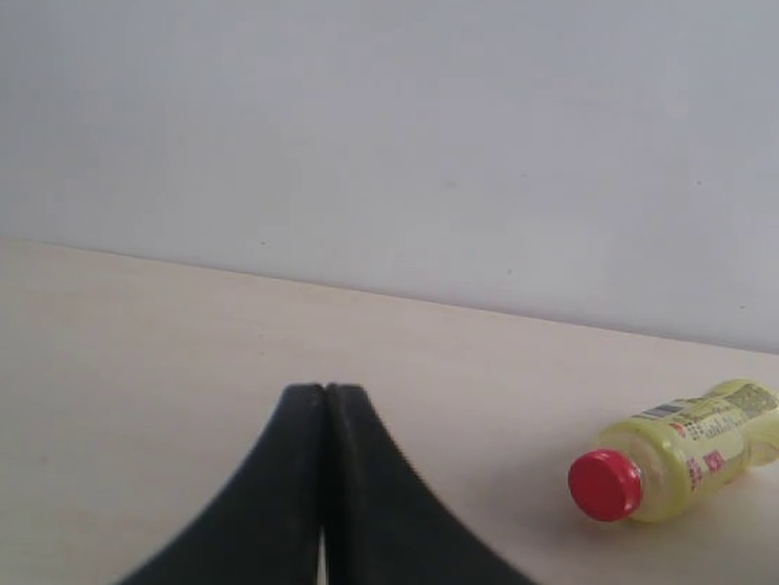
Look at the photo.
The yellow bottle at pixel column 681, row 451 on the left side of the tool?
No

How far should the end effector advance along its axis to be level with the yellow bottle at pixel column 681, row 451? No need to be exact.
Roughly 26 centimetres

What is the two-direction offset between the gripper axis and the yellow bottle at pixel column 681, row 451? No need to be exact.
Right: 22 centimetres, down: 20 centimetres

